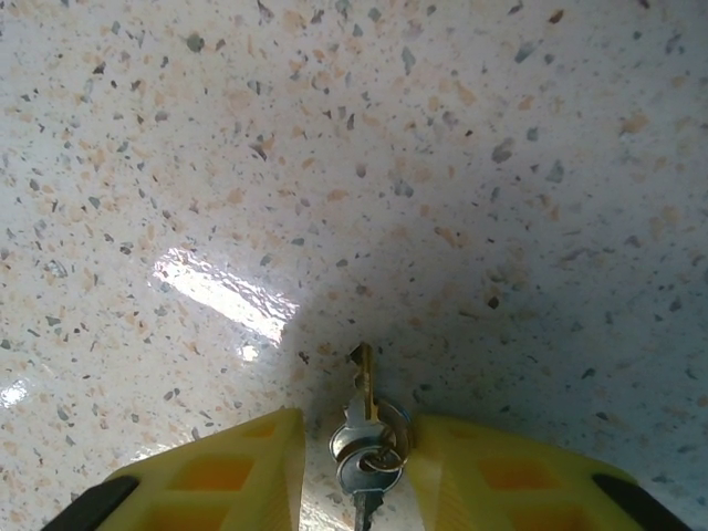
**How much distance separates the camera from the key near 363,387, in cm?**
Roughly 8.9 centimetres

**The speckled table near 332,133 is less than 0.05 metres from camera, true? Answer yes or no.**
No

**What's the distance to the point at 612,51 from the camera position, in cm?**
Roughly 7.0 centimetres

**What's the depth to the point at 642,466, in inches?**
Roughly 3.2 inches

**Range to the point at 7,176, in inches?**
Roughly 3.9 inches

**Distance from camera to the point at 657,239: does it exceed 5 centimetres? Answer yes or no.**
Yes

